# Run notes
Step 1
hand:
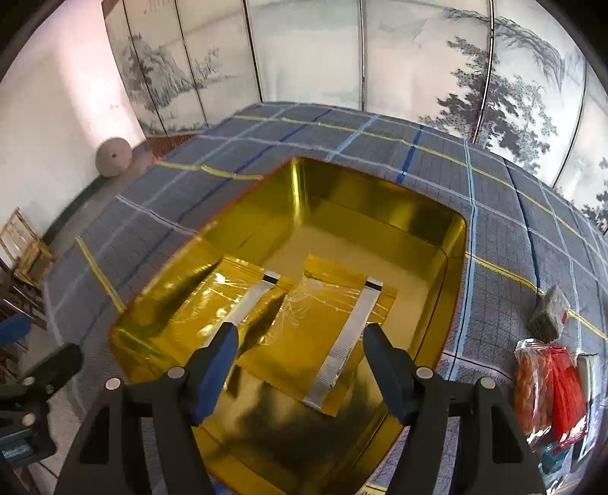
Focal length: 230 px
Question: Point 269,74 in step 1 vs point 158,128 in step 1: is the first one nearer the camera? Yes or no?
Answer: Yes

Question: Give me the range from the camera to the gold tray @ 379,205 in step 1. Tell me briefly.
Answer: The gold tray @ 379,205 in step 1 sits about 205 mm away.

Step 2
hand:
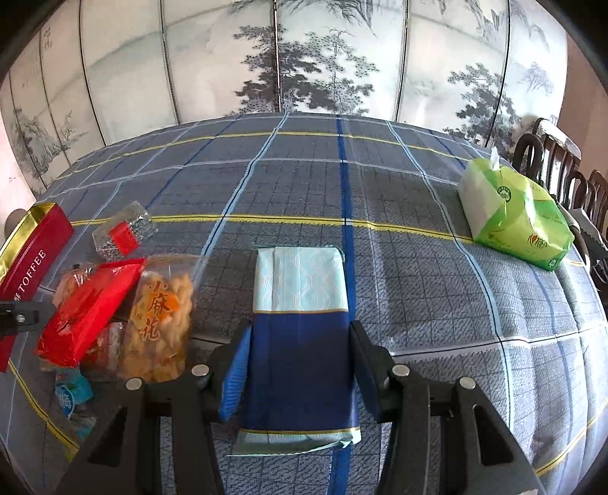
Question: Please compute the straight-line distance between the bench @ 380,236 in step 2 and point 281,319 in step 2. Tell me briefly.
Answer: 107 mm or so.

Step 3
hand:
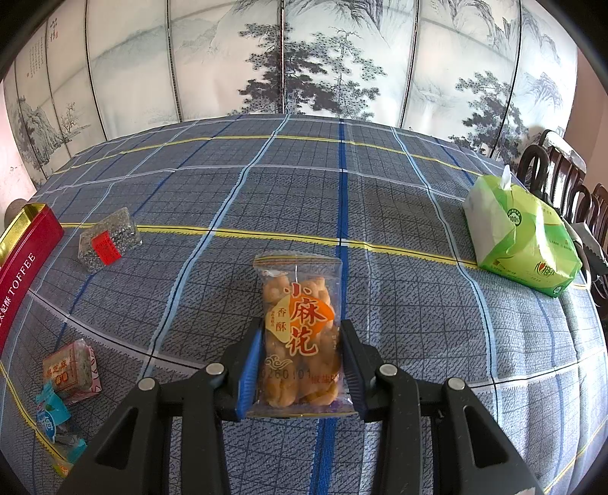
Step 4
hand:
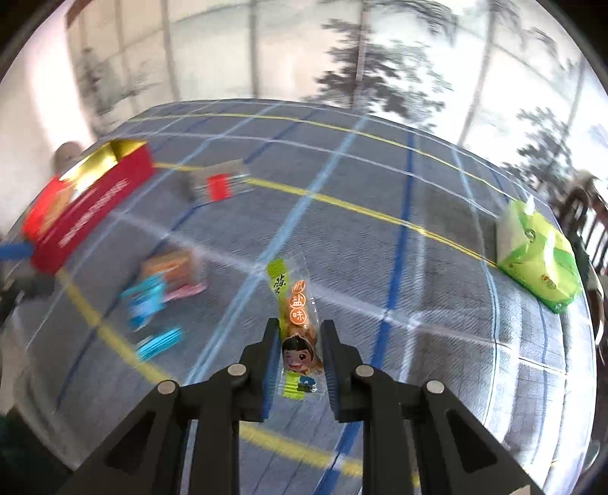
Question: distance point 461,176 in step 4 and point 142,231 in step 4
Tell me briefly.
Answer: Close to 464 mm.

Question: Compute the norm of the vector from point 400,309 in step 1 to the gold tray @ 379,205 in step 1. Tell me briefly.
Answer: I get 97 mm.

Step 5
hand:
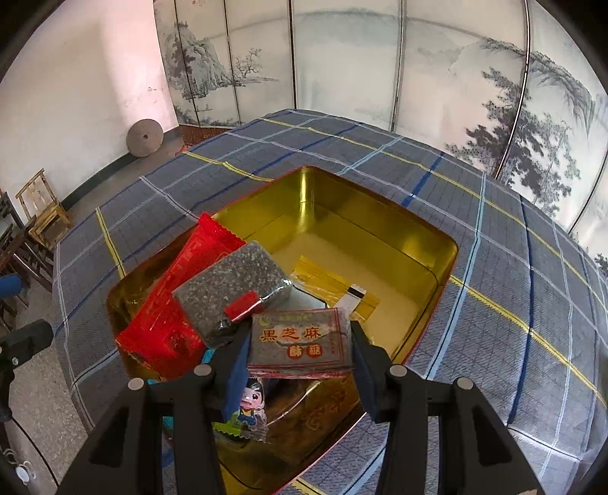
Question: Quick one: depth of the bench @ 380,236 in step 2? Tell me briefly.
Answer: Around 175 mm.

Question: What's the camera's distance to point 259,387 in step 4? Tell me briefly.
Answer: It's about 72 mm away.

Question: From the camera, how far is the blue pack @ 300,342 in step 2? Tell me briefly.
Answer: About 105 mm from the camera.

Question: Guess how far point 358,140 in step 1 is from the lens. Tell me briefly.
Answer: That's 340 mm.

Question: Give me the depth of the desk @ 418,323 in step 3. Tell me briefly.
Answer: The desk @ 418,323 in step 3 sits about 128 mm away.

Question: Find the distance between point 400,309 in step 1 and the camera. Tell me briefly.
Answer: Somewhere near 167 mm.

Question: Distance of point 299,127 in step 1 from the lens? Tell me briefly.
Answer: Point 299,127 in step 1 sits about 389 mm away.

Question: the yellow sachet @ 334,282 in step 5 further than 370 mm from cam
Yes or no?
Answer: No

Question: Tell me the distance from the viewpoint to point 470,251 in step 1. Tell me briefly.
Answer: It's about 192 mm away.

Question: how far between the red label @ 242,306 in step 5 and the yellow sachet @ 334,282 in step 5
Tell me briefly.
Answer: They're about 80 mm apart.

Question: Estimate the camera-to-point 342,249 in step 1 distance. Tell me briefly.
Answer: About 205 mm.

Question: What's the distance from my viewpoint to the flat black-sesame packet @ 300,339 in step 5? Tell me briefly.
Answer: Somewhere near 102 mm.

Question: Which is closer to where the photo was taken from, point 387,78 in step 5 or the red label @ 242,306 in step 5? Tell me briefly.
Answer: The red label @ 242,306 in step 5, by the look of it.

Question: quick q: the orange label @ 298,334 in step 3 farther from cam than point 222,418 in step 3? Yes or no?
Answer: Yes

